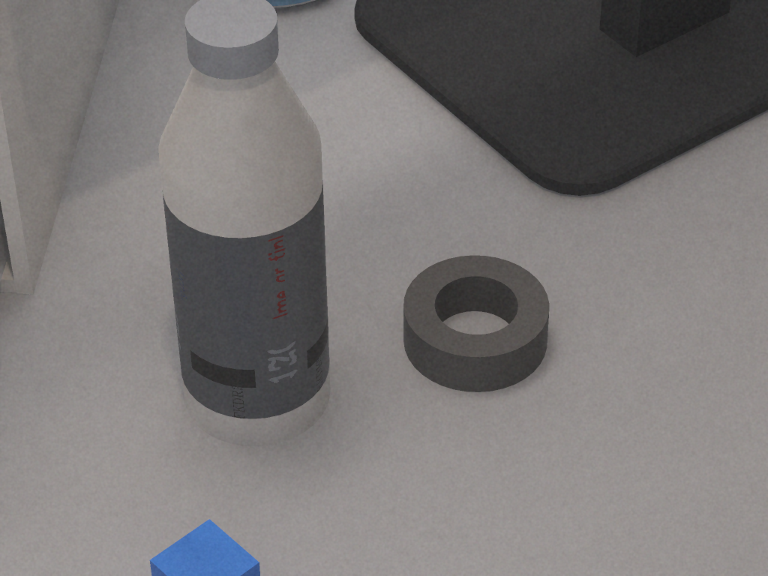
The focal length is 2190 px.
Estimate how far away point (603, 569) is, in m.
0.77
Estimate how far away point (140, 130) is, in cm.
94.6
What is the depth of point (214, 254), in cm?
74.7
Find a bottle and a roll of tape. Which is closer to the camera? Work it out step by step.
Bottle: at (245, 232), depth: about 73.9 cm
Roll of tape: at (469, 352), depth: about 82.0 cm
Compare the depths: 73.9 < 82.0
Closer to the camera: bottle
